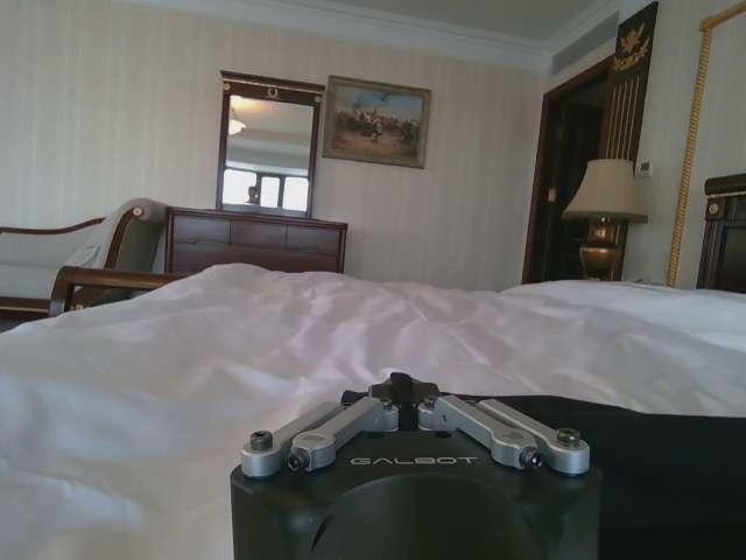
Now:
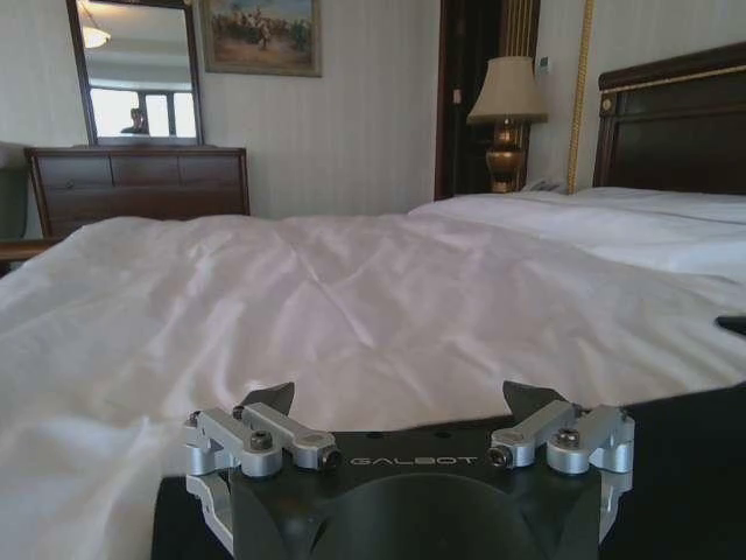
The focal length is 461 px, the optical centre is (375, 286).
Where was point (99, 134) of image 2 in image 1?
[224, 203]
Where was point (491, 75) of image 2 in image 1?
[590, 175]
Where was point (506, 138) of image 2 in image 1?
[602, 235]
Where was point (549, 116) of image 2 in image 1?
[649, 217]
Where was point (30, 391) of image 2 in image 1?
[208, 349]
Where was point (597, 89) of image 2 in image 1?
[702, 193]
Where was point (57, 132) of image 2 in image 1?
[192, 197]
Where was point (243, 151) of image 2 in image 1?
[345, 225]
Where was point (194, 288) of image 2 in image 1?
[318, 312]
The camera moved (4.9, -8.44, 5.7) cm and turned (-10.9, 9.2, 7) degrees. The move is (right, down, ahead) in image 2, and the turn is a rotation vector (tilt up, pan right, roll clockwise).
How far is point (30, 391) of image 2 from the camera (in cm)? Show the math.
Same point in image 1: (208, 349)
Lens distortion: small
With the camera's turn undone = (208, 349) rotated by (10.9, -9.2, -7) degrees = (125, 288)
Shift in y = 288 - 391 = -103 px
Pixels from centre = 288 - 286 = 2 px
Depth = (focal length × move down - pixels from centre × move ahead) / shift = (461 × (-8.44) - 2 × 5.7) / (-103) = (-3890.84 - 11.4) / (-103) = -3902.24 / (-103) = 37.9 cm
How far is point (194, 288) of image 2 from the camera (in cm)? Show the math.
Same point in image 1: (318, 312)
Lens distortion: small
With the camera's turn undone = (318, 312) rotated by (10.9, -9.2, -7) degrees = (238, 235)
Shift in y = 235 - 288 = -53 px
Pixels from centre = 235 - 286 = -51 px
Depth = (focal length × move down - pixels from centre × move ahead) / shift = (461 × (-8.44) - (-51) × 5.7) / (-53) = (-3890.84 - (-290.7)) / (-53) = -3600.14 / (-53) = 67.9 cm
